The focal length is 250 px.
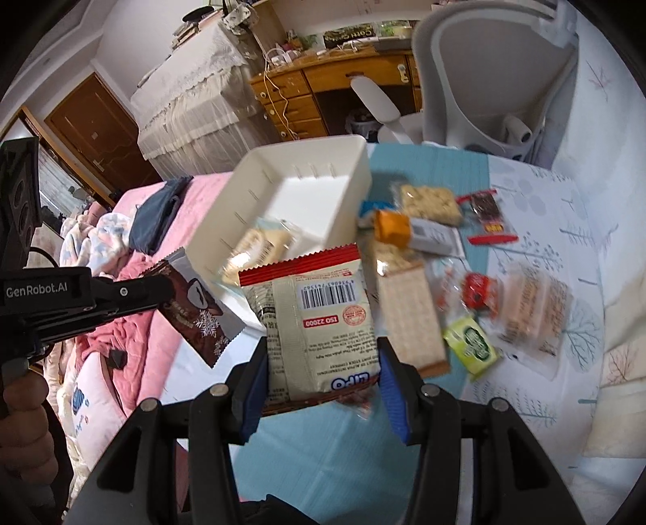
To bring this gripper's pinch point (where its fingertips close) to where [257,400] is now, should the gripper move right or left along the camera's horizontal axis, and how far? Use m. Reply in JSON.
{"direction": "left", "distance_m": 0.026}

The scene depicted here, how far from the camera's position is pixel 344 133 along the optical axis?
132.3cm

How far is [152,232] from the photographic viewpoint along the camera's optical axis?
2.684 feet

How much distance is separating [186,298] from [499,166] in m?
0.506

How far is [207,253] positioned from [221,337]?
0.261m

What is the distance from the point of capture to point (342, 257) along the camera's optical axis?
13.6 centimetres

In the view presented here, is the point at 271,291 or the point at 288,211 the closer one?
the point at 271,291

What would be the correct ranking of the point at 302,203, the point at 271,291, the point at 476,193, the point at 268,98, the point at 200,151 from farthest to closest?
the point at 200,151 → the point at 268,98 → the point at 302,203 → the point at 476,193 → the point at 271,291

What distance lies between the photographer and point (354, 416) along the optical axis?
0.251 meters

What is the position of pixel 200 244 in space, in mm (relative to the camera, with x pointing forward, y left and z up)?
(376, 207, 57)

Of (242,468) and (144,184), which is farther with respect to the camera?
(144,184)

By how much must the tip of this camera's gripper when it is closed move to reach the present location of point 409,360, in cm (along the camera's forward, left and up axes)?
(11.5, -9.0, -5.2)

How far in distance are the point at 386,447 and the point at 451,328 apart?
6.09 inches

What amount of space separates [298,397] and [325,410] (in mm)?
195

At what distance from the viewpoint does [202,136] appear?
133.0 cm

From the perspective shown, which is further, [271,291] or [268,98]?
[268,98]

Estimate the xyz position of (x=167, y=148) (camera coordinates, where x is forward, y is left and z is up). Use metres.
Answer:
(1.525, 1.288, 1.065)

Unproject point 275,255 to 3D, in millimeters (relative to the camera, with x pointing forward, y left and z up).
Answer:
(362, 72, 33)

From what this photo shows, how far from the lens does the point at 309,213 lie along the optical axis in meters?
0.416

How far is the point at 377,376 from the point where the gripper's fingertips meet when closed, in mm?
35

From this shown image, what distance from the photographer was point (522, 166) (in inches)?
12.41

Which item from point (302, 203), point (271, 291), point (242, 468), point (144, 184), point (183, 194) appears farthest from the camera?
point (144, 184)

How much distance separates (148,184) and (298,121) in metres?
2.576

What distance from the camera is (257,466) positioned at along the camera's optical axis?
0.822 ft

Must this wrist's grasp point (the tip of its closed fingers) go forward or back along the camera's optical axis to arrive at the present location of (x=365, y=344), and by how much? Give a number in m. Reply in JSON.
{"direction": "back", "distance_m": 0.020}

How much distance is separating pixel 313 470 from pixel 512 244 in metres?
0.397

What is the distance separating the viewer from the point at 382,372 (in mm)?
101
